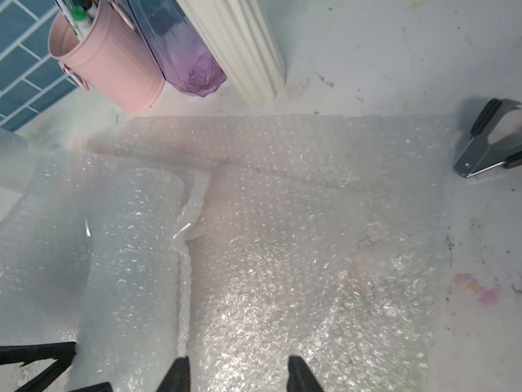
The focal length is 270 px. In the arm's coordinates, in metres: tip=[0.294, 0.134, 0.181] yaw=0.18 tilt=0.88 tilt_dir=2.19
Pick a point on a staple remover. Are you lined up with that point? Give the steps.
Staple remover: at (482, 157)
Where the gripper would land if lowered vertically: (318, 333)
Gap right in the picture ≈ 0.133 m
Gap up in the picture ≈ 0.124 m
Picture right, in the arm's axes = (cos(yaw), sin(yaw)) = (cos(0.18), sin(0.18)) = (0.984, 0.179)
Picture up, in the arm's axes = (-sin(yaw), cos(yaw)) = (-0.179, 0.984)
Move = gap right × picture right + gap up × picture up = 0.133 × (0.984, 0.179) + 0.124 × (-0.179, 0.984) = (0.109, 0.146) m
Goal = tip + move = (0.294, 0.134) + (0.109, 0.146) = (0.403, 0.280) m
Distance to move = √(0.109² + 0.146²) = 0.182 m
Lined up (within 0.02 m)? 0.182 ≥ 0.02, so no
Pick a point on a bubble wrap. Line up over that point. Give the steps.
Bubble wrap: at (315, 255)
Where the gripper would land if lowered vertically: (318, 333)
Gap right in the picture ≈ 0.002 m
Gap up in the picture ≈ 0.063 m
Picture right, in the arm's axes = (cos(yaw), sin(yaw)) = (cos(0.18), sin(0.18)) = (0.984, 0.179)
Picture up, in the arm's axes = (-sin(yaw), cos(yaw)) = (-0.179, 0.984)
Move = gap right × picture right + gap up × picture up = 0.002 × (0.984, 0.179) + 0.063 × (-0.179, 0.984) = (-0.009, 0.062) m
Goal = tip + move = (0.294, 0.134) + (-0.009, 0.062) = (0.285, 0.196) m
Distance to move = √((-0.009)² + 0.062²) = 0.063 m
Lined up before the move (within 0.02 m)? 0.063 ≥ 0.02, so no
